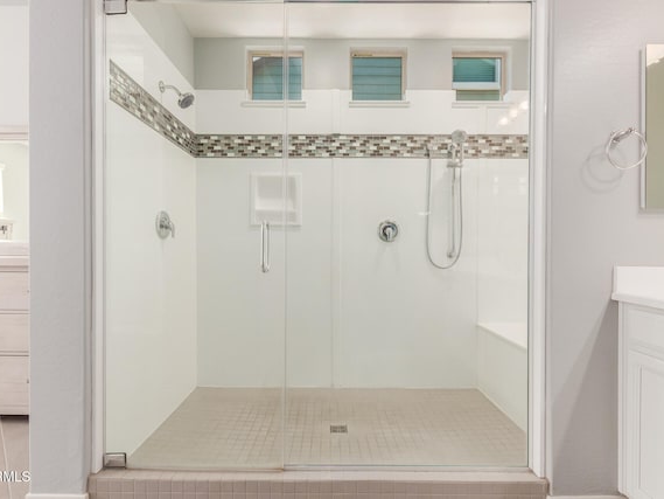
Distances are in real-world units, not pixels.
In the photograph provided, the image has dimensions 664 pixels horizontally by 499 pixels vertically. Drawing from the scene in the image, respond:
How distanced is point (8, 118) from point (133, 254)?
1.83 m

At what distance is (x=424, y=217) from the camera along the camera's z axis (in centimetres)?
278

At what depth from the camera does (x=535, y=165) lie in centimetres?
183

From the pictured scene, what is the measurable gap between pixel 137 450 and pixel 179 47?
5.83 ft

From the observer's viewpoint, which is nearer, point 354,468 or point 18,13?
point 354,468

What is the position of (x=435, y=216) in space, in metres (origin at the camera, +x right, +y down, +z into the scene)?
(0.62, -0.20, 2.77)

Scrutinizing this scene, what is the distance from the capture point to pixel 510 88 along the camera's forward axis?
7.68 feet

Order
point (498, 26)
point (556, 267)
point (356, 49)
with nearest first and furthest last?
point (556, 267) < point (498, 26) < point (356, 49)

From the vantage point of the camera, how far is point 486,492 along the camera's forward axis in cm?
177

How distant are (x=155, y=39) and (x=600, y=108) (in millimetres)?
1850

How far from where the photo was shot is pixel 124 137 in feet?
6.29

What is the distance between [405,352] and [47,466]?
184cm

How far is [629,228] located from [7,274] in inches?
123

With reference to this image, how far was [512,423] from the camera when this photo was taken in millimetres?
2095

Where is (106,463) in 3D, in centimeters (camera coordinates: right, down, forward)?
(-90, 85, 181)

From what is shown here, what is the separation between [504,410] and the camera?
87.9 inches

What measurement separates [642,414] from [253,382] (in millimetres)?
1531

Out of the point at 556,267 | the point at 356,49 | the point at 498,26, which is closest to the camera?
the point at 556,267

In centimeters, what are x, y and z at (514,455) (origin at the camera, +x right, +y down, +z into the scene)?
(76, 86, 194)

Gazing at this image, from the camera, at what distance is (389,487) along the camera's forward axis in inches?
69.7

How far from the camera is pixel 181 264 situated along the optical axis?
7.06 ft

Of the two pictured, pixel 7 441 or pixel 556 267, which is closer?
pixel 556 267
